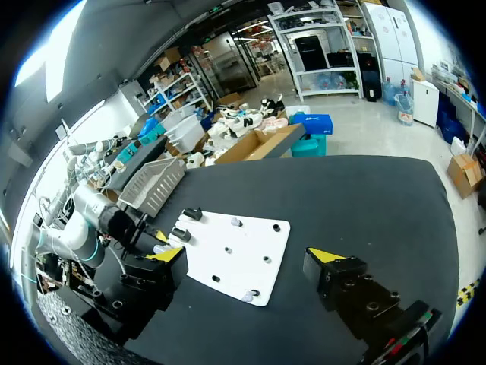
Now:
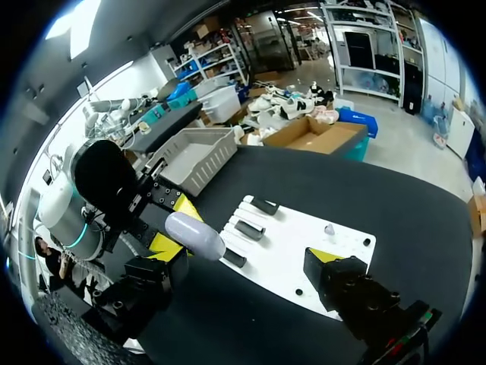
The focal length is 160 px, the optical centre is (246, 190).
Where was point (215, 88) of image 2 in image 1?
[181, 119]
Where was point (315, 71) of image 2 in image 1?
[278, 84]
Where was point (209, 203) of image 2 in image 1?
[162, 220]
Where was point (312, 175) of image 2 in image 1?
[235, 181]
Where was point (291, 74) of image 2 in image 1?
[253, 91]
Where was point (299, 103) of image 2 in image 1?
[245, 119]
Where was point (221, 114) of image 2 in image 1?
[187, 144]
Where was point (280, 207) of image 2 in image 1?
[206, 213]
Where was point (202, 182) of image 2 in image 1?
[157, 205]
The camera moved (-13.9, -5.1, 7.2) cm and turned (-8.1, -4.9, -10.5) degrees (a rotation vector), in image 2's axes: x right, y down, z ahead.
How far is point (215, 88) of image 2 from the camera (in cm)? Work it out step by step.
Same point in image 1: (181, 119)
Lens distortion: too large to triangulate
Depth by eye ~ 243.3 cm
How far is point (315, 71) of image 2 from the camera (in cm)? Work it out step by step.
Same point in image 1: (278, 84)
Lens distortion: too large to triangulate
Depth by eye ~ 313.7 cm
